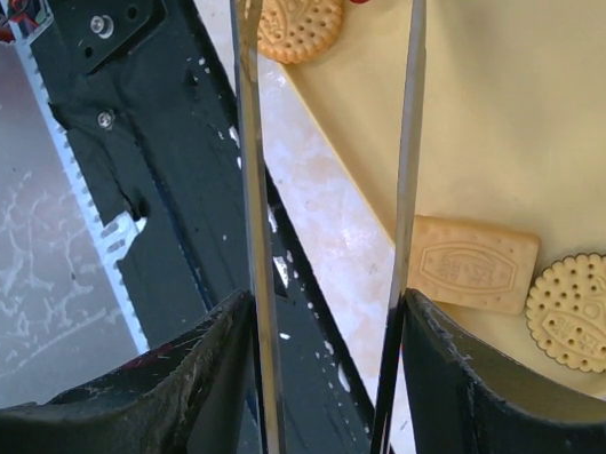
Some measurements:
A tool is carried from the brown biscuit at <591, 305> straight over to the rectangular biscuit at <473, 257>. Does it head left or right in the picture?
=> left
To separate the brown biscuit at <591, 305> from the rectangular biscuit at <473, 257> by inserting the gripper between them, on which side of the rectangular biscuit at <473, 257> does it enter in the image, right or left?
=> right
